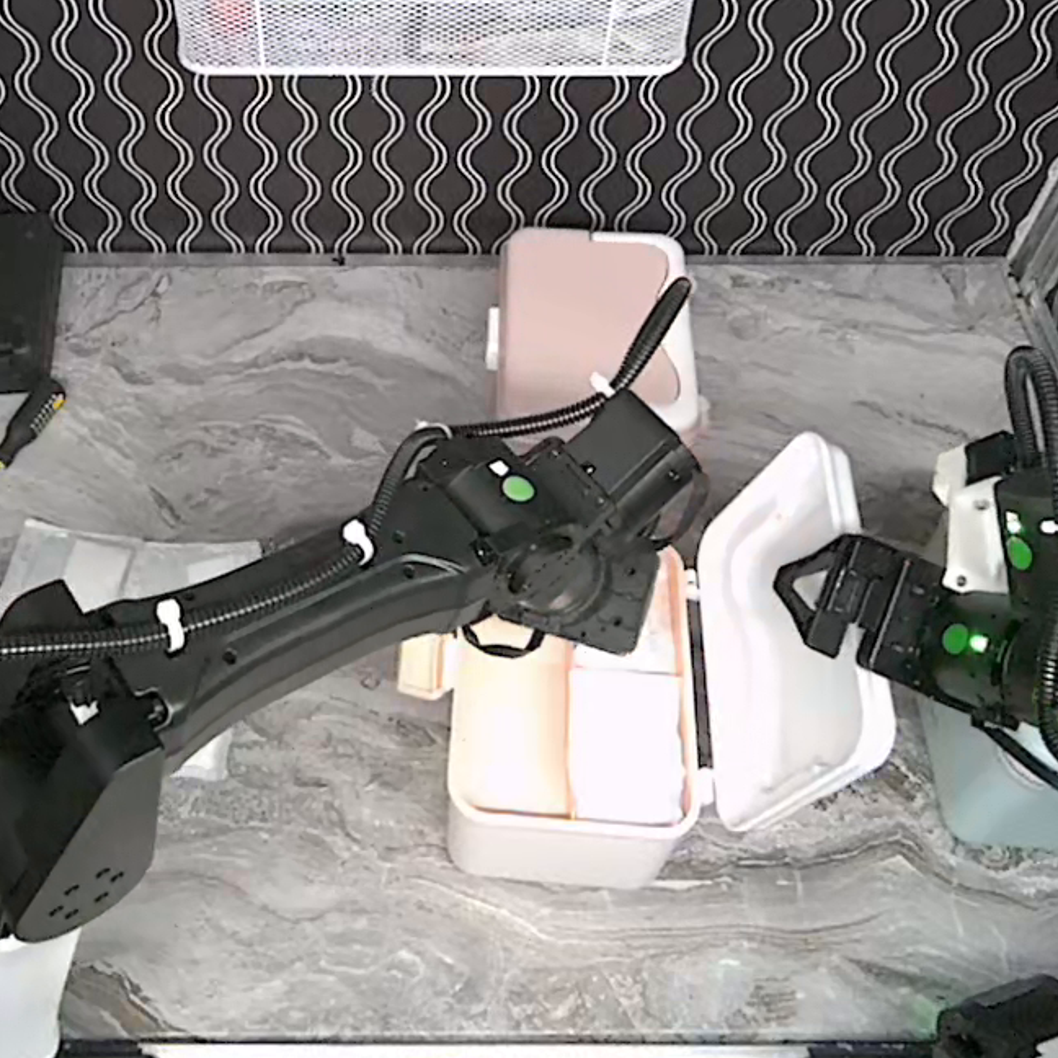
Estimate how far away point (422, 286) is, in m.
1.220
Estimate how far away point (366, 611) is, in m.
0.533
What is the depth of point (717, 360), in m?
1.163
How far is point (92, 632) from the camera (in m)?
0.490
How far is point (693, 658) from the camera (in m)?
0.822
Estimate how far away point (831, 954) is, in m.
0.826
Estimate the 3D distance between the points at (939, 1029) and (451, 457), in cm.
45.6
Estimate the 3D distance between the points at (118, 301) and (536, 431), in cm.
65.5
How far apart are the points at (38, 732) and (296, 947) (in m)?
0.398
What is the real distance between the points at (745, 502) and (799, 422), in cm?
30.4
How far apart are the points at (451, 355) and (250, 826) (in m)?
0.476
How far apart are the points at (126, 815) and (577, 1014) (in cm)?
47.0
